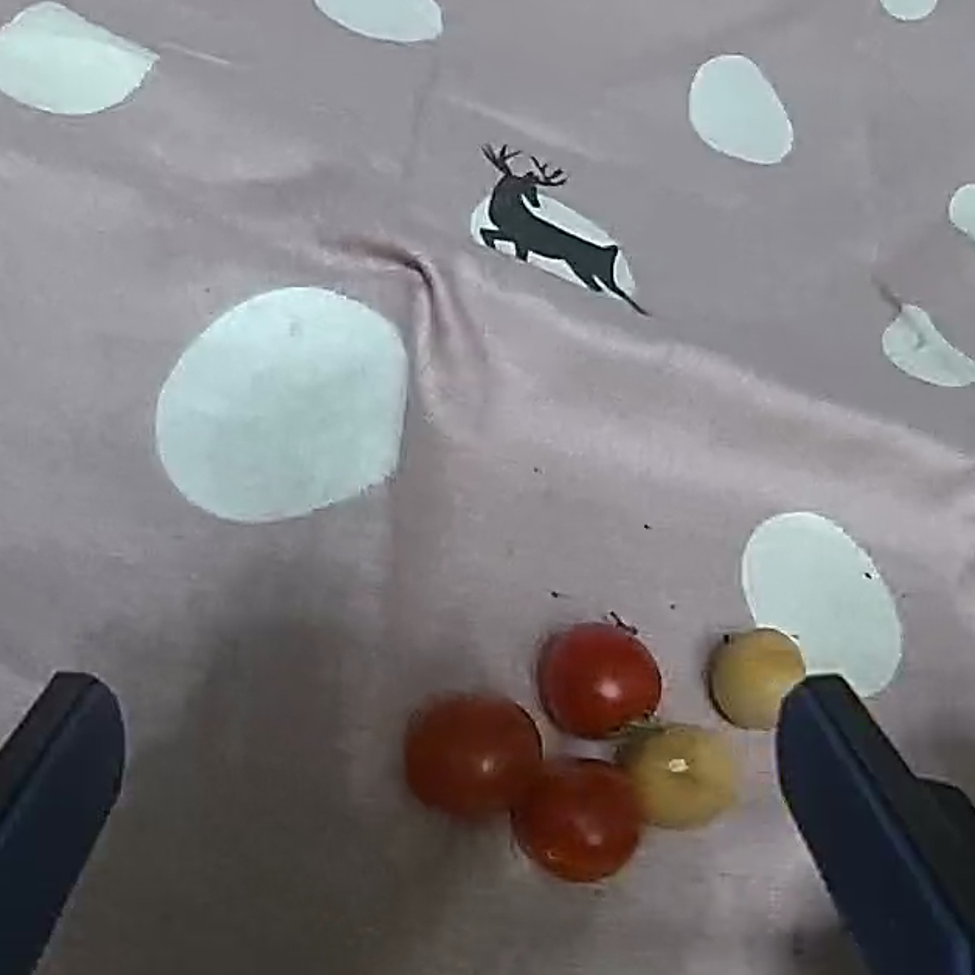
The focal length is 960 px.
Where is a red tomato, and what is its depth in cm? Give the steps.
Pixel: (600, 682)
Endpoints: (572, 628), (622, 728)
Size in the image = √((622 - 572)² + (728 - 628)²) = 112 px
Real size ≈ 2.7 cm
Distance from the camera = focal length × real size / size in the image = 960 × 2.7 / 112 = 23.1 cm
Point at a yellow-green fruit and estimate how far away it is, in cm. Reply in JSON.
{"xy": [687, 773], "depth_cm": 20.4}
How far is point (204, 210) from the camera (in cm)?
28.0
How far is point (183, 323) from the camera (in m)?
0.246
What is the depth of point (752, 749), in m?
0.242
